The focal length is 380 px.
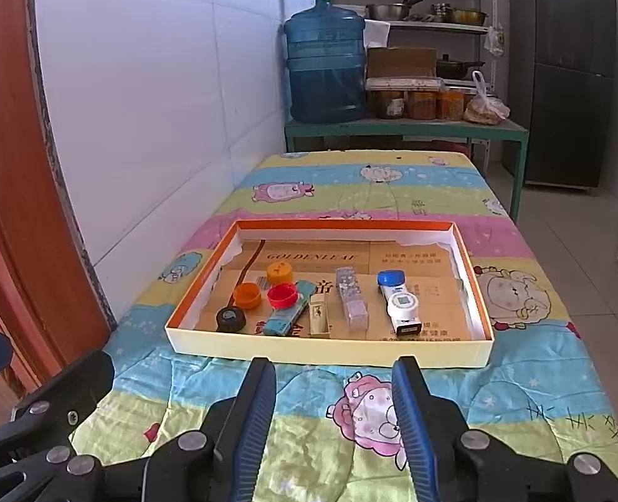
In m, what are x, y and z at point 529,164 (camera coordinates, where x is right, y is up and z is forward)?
(1.292, 0.528, 1.954)

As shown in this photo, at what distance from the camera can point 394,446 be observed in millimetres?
252

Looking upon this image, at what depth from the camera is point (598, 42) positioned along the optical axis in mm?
1464

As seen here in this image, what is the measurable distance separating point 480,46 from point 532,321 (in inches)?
88.71

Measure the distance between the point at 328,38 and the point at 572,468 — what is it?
1.26 meters

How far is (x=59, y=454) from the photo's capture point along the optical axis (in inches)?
2.67

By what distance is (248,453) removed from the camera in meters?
0.08

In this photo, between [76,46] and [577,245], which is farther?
[577,245]

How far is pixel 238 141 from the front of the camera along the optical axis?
2.623 feet

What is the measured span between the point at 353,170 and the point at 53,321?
0.64m

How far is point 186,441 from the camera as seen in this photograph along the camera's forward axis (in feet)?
0.25

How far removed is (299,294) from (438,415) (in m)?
0.32

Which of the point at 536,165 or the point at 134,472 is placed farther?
the point at 536,165

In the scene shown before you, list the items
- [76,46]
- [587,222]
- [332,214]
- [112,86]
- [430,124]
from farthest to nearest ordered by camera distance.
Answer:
1. [587,222]
2. [430,124]
3. [332,214]
4. [112,86]
5. [76,46]

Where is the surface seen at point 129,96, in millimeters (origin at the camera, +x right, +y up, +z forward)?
(-226, 193, 413)

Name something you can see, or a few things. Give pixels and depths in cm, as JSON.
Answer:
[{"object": "shallow cardboard box", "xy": [329, 338], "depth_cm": 34.4}, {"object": "dark fridge", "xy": [562, 69], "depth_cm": 162.2}]

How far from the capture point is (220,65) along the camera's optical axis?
682 millimetres

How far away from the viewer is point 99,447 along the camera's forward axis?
25.7 centimetres
